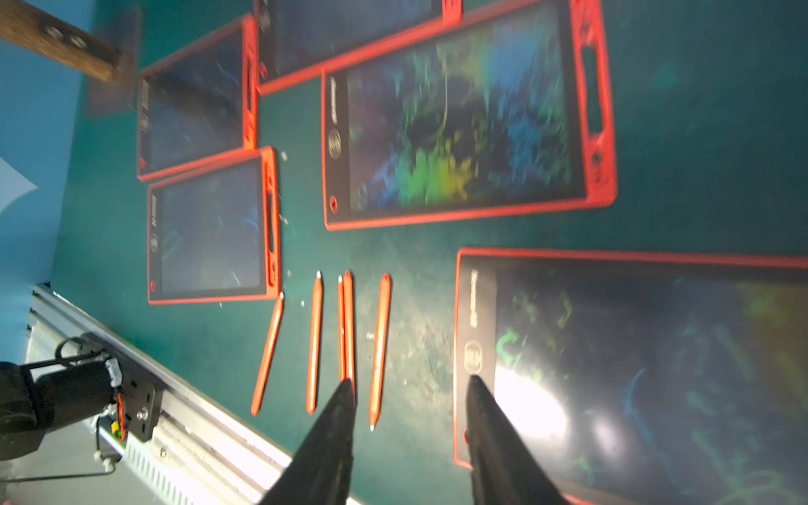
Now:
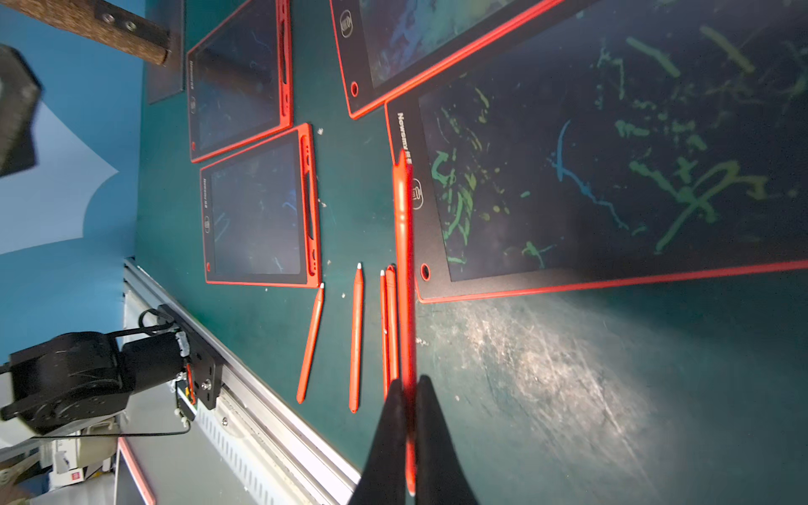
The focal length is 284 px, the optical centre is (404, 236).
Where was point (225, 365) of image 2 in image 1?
[166, 390]
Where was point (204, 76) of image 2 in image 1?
[160, 98]
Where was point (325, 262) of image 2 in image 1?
[285, 273]
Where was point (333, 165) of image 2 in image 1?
[295, 186]
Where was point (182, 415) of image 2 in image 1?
[104, 458]
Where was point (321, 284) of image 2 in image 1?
[280, 294]
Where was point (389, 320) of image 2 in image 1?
[346, 321]
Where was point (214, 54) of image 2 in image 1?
[173, 77]
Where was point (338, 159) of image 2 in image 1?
[300, 181]
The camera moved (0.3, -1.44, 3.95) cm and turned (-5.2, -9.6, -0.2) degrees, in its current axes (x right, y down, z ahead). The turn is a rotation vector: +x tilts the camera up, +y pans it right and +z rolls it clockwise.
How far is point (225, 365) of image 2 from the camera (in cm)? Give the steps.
Match in image 1: (166, 390)
Lens distortion: small, but non-square pixels can throw off triangulation
Estimated depth: about 36.8 cm
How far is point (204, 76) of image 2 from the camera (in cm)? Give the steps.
Match in image 1: (160, 98)
Lens distortion: small, but non-square pixels can throw off triangulation
Estimated depth: about 37.8 cm
